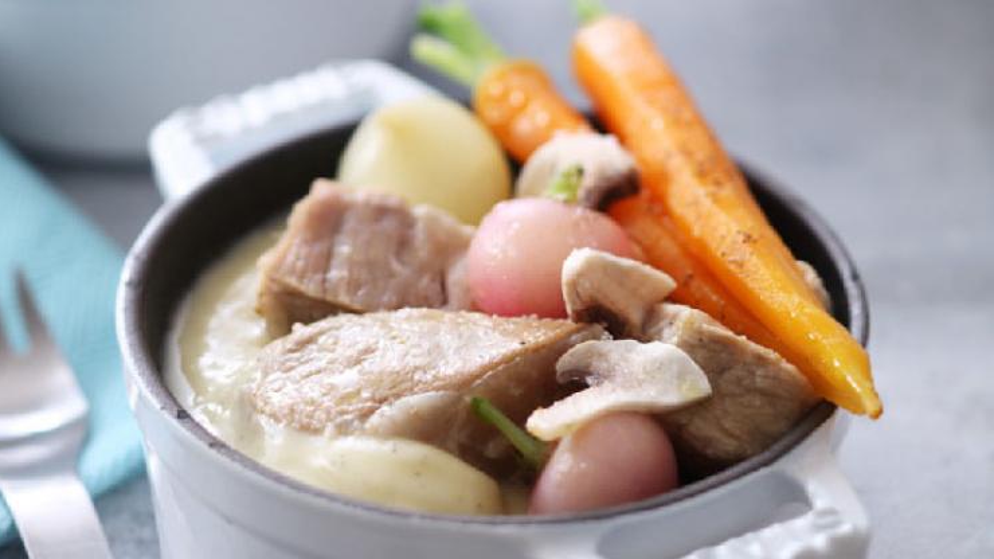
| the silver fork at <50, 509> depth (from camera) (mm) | 386 |
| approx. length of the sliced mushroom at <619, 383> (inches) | 1.0 |
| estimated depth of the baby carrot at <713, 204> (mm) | 376 |
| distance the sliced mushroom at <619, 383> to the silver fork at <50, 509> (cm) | 10.4 |
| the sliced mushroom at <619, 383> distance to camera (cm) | 33.3 |
